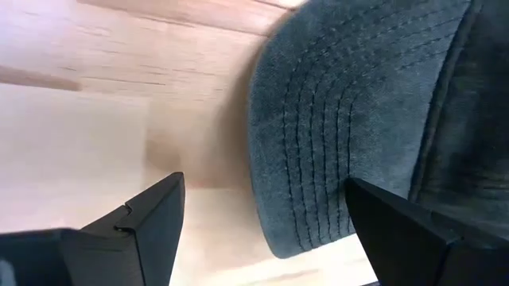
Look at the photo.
<question>Please check if the fingers are aligned to the stitched brim at x=310, y=135 within 1.2 cm.</question>
<answer>No.</answer>
<question>At what distance from the camera does the stitched brim at x=310, y=135 appear in cm? Just the number.</question>
<answer>11.9</answer>
